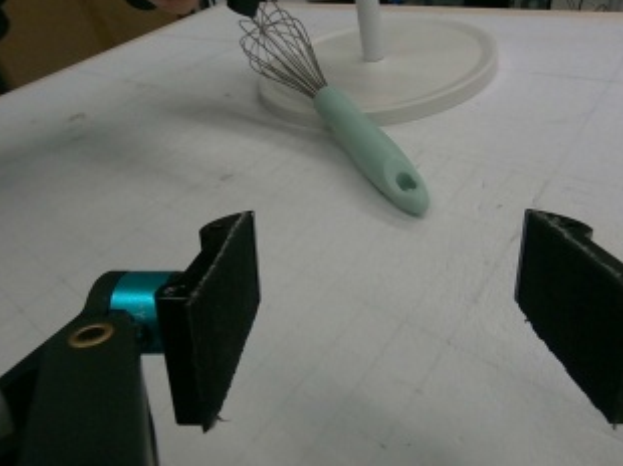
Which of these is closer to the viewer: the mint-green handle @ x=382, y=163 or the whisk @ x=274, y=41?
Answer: Measured from the camera, the closer of the mint-green handle @ x=382, y=163 and the whisk @ x=274, y=41 is the mint-green handle.
